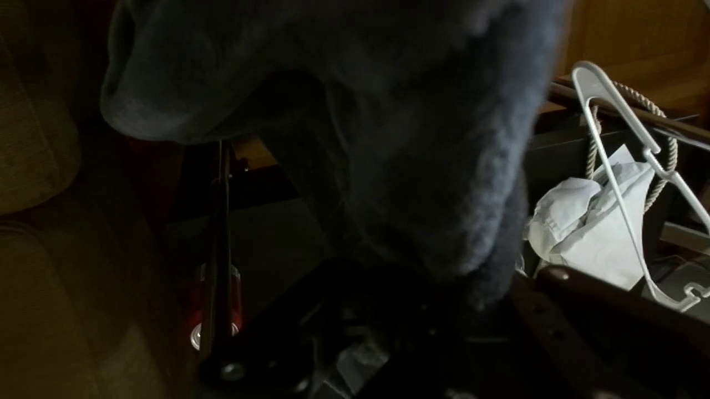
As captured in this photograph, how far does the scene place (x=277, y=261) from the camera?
60.5 centimetres

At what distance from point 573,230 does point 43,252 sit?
2.563ft

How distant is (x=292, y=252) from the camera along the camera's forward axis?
0.60m

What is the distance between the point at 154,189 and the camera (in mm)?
912

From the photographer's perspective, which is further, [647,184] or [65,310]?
[647,184]

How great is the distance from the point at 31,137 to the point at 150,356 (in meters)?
0.43

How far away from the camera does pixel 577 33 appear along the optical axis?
3.449 feet

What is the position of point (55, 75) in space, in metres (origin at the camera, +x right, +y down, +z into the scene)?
(-0.425, -0.177, 0.572)

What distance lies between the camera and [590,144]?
66.0 centimetres

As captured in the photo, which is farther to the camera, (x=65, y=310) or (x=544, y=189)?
(x=544, y=189)

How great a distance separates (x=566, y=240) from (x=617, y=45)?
737mm

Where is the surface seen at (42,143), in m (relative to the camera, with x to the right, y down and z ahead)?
(-0.371, -0.068, 0.480)

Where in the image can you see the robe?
(388, 139)

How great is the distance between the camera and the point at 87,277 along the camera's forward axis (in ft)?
1.91

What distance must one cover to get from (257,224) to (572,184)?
1.664ft

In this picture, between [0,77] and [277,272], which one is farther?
[277,272]

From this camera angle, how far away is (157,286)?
2.854 feet

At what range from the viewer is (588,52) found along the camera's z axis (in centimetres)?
108.7
